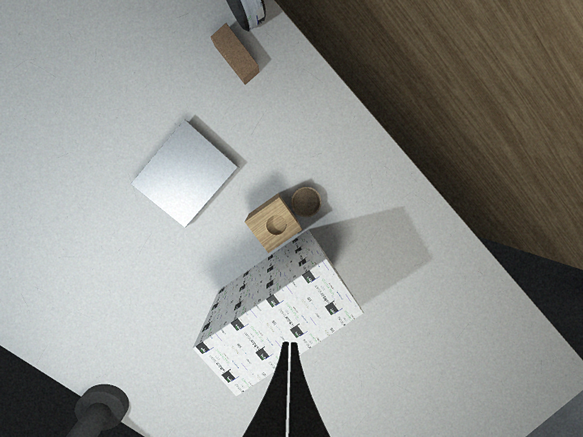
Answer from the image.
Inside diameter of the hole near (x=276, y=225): 3.1 centimetres
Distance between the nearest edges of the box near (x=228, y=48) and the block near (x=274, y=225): 18.4 centimetres
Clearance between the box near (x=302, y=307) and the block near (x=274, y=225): 2.4 centimetres
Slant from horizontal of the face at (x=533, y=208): 90°
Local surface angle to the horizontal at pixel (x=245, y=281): 90°
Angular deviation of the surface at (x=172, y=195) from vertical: 90°
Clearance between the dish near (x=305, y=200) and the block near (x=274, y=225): 0.4 centimetres
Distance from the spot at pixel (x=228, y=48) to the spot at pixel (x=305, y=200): 26.2 centimetres
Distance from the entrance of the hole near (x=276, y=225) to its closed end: 1.3 centimetres
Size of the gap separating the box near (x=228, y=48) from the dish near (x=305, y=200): 19.0 centimetres
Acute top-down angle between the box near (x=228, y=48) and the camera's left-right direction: 51°
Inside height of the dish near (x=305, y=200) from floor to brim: 1.3 centimetres
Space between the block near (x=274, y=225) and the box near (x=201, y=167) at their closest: 6.5 centimetres
